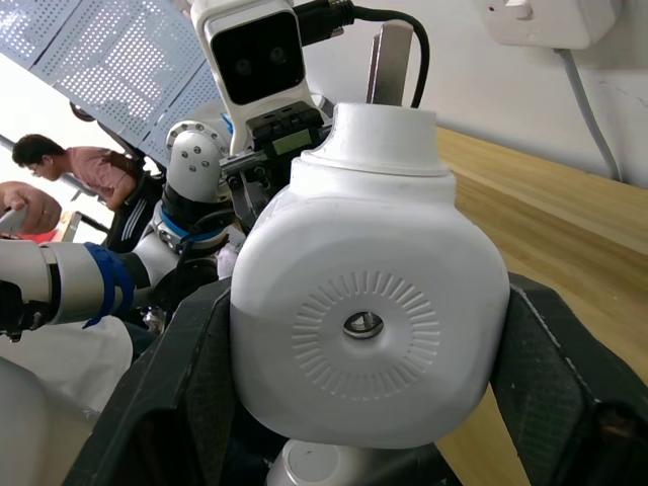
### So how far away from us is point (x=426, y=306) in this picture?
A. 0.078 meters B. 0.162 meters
A.

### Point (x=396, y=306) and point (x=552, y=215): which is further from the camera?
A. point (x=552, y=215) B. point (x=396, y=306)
A.

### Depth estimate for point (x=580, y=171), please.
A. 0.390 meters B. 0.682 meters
A.

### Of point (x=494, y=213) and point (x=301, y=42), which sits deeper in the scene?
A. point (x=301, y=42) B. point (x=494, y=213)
B.

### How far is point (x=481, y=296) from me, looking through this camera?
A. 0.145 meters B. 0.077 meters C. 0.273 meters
B.

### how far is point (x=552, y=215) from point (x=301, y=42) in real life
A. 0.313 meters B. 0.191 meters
A.

